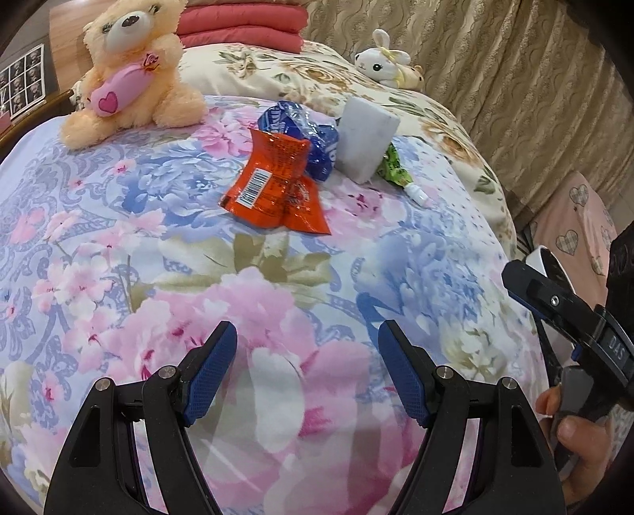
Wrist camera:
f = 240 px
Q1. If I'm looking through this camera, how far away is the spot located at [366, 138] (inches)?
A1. 7.8 inches.

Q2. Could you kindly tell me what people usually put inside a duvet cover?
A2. A duvet

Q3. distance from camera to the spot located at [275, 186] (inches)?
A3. 6.2 inches.

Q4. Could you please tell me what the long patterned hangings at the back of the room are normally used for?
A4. Covering a window

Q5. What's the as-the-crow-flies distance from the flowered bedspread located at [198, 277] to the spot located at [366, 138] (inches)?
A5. 7.1 inches.

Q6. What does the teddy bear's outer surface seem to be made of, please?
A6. Soft plush fabric

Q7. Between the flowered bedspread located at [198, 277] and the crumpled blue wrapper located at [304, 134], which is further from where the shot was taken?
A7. The crumpled blue wrapper.

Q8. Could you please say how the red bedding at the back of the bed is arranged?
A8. Folded and stacked

